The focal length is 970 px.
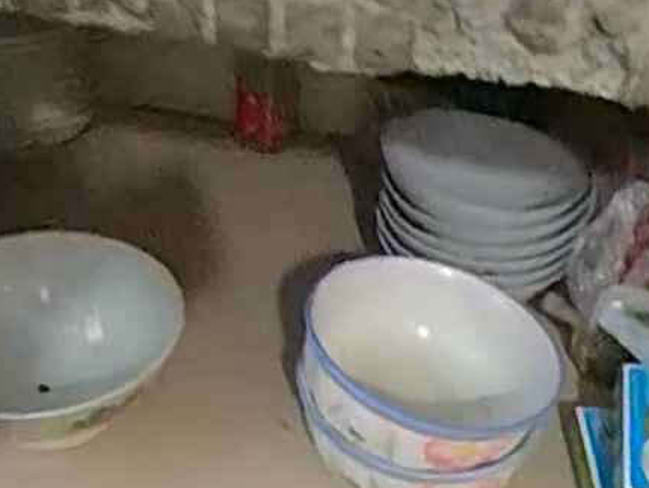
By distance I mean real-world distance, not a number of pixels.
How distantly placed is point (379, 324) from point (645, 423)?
0.179 m

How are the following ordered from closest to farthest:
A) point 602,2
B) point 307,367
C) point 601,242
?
point 602,2 → point 307,367 → point 601,242

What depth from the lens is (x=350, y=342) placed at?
2.086 feet

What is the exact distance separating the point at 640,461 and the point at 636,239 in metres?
0.193

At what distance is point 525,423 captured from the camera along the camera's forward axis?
548 mm

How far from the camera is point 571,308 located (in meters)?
0.744

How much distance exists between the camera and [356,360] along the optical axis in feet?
2.086

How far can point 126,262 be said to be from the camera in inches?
25.37

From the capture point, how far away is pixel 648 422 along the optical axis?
0.597 metres

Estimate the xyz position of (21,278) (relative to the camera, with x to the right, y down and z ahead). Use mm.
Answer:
(-197, 24, 636)

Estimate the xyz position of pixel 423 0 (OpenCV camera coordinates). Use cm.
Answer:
(3.7, -9.0, 37.6)

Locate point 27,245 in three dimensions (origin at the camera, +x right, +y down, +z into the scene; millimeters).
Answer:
(-199, 2, 658)

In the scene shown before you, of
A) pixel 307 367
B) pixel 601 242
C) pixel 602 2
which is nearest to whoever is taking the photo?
pixel 602 2

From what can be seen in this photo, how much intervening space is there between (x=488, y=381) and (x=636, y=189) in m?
0.196

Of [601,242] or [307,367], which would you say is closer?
[307,367]

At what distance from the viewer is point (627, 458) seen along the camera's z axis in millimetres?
575

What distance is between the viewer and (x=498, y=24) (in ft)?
1.253

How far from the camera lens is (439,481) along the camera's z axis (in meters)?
0.546

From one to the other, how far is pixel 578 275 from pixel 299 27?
38.9 centimetres

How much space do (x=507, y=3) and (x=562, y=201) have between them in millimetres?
381

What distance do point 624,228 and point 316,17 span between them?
1.323 ft
